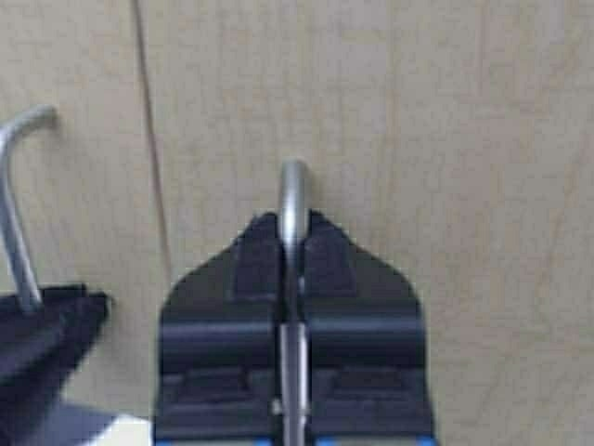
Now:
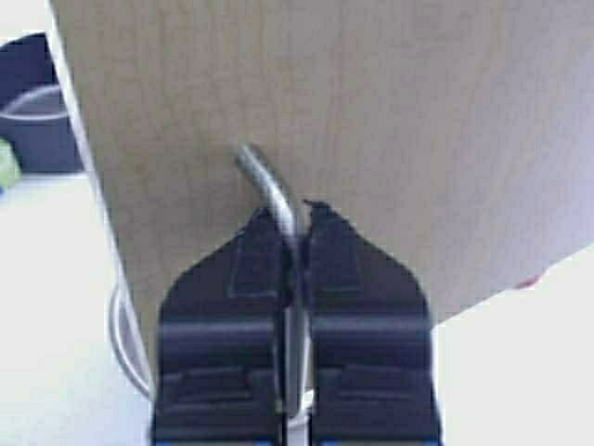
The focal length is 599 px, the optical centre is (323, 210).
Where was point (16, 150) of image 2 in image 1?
out of view
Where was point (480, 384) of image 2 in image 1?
out of view
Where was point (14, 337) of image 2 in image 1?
out of view
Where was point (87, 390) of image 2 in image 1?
out of view
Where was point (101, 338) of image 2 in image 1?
out of view
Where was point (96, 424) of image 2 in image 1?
out of view
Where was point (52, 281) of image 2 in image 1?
out of view
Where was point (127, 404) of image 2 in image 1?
out of view
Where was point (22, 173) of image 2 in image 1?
out of view
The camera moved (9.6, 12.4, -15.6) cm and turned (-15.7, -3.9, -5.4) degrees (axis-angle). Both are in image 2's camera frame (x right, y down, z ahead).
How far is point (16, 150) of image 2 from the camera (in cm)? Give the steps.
In image 1: out of view, so can't triangulate
Depth ≈ 75.9 cm
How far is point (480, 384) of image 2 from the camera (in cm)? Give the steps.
In image 1: out of view, so can't triangulate
Depth ≈ 61.5 cm
